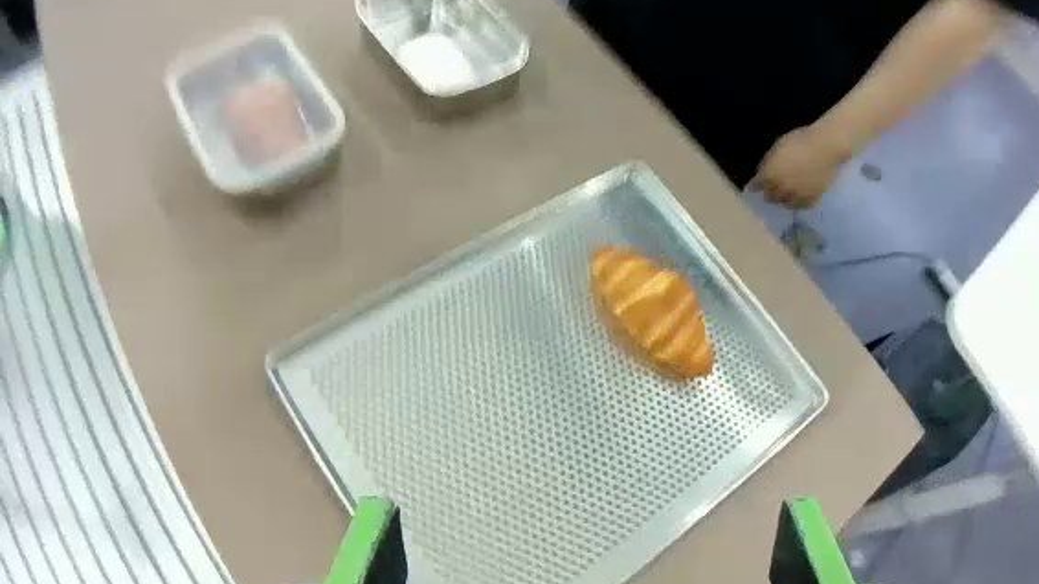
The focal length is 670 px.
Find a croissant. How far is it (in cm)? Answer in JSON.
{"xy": [647, 300], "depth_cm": 55.6}
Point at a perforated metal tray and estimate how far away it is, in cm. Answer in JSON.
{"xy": [474, 397], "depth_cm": 53.7}
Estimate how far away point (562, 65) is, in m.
0.71
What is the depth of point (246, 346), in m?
0.51
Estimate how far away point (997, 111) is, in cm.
246.6
